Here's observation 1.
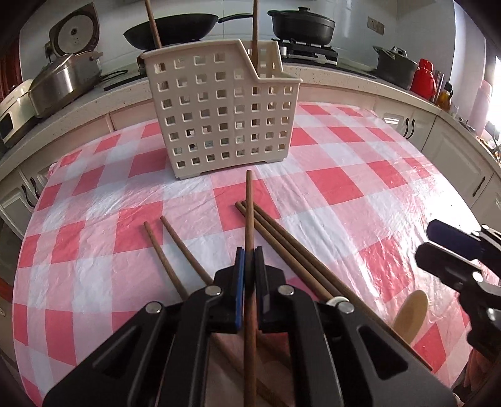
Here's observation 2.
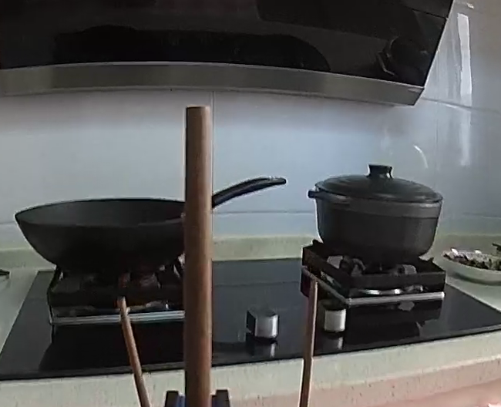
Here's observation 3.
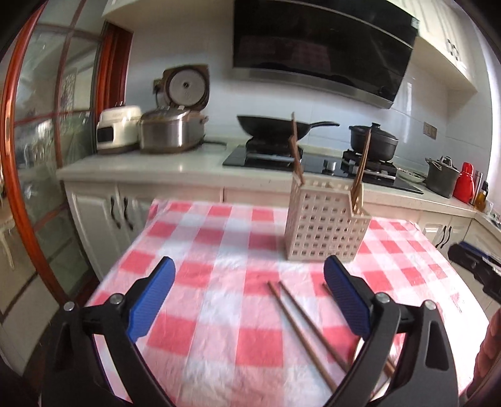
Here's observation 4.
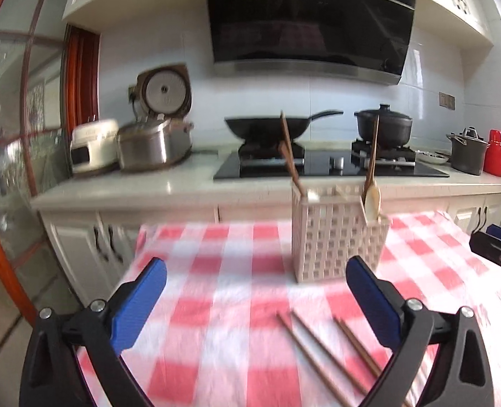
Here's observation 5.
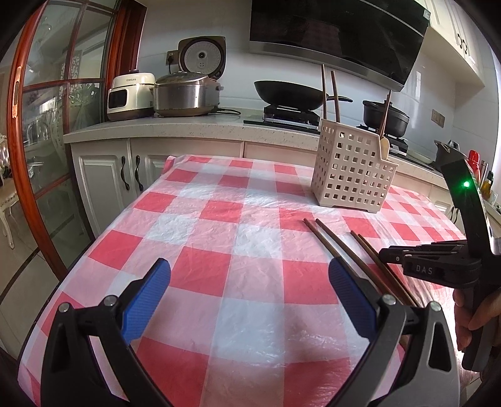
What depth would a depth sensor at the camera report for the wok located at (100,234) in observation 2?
About 59.3 cm
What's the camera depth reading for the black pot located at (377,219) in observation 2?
About 75.4 cm
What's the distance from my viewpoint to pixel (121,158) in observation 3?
About 64.6 cm
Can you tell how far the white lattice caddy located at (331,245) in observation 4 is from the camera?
About 29.6 cm
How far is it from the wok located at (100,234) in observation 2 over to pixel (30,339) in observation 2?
About 17.3 cm
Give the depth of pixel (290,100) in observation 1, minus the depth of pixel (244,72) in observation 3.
-61.3 cm
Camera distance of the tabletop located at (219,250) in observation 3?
About 35.9 cm
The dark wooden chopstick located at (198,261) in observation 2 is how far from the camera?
About 10.9 cm
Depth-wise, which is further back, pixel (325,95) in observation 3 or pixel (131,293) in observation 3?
Pixel (325,95) in observation 3
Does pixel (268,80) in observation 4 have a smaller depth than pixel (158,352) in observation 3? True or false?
False
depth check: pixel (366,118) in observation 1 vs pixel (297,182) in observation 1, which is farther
Pixel (366,118) in observation 1
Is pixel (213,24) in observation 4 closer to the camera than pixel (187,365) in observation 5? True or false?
False
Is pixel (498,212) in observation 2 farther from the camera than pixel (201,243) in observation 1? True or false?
True
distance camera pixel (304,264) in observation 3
About 33.5 cm
